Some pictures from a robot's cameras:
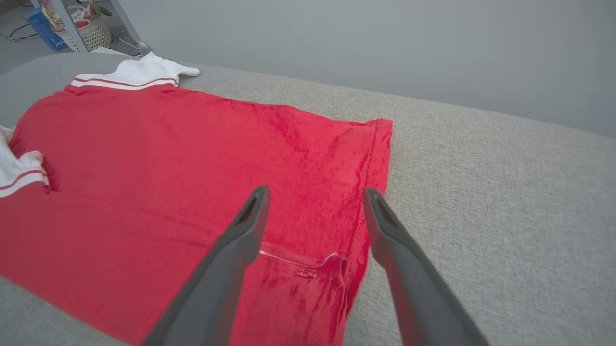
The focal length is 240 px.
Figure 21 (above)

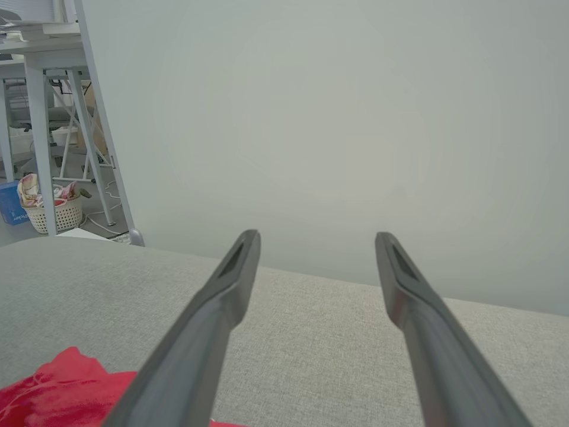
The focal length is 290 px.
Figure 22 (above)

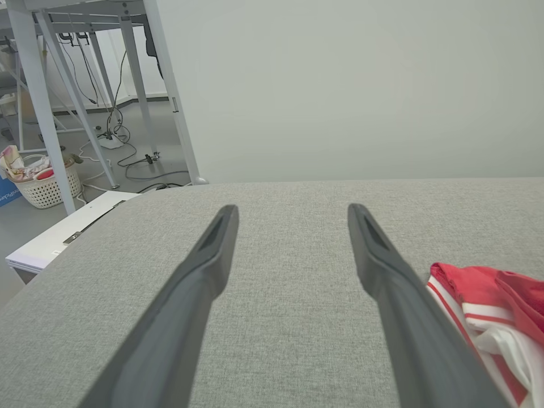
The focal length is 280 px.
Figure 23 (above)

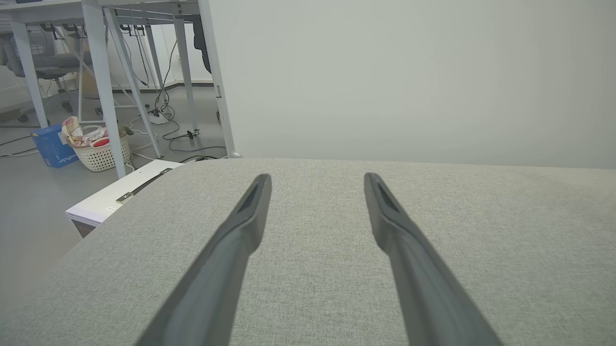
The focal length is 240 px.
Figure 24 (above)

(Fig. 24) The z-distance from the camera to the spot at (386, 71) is 58 cm.
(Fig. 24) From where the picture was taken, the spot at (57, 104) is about 197 cm away.
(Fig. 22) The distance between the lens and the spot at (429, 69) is 43 cm.
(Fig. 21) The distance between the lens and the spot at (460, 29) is 35 cm.
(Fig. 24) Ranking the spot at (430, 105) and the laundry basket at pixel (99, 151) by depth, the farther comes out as the laundry basket at pixel (99, 151).
